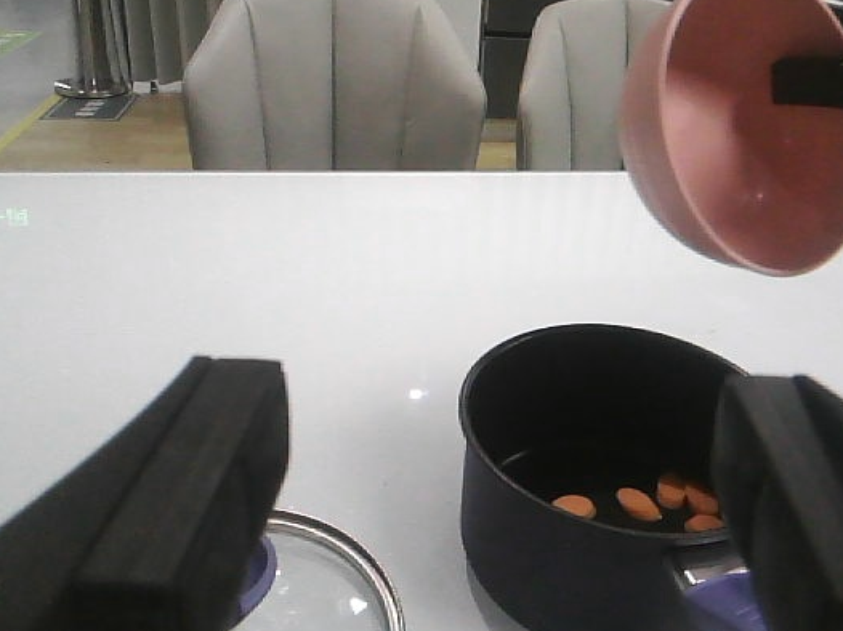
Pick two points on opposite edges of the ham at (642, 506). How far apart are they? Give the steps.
Actual span ≈ 2.7 cm
Opposite edges: (616, 493), (660, 515)
Span in pixels = √((660 − 616)² + (515 − 493)²) = 49 px
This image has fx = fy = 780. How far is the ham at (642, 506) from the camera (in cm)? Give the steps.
Depth = focal length × actual span / span in pixels = 780 × 2.7 / 49 = 43.0 cm
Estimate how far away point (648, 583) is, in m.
0.33
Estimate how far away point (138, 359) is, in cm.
55.1
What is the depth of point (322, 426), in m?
0.50
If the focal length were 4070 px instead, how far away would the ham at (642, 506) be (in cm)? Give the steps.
Depth = focal length × actual span / span in pixels = 4070 × 2.7 / 49 = 224.3 cm
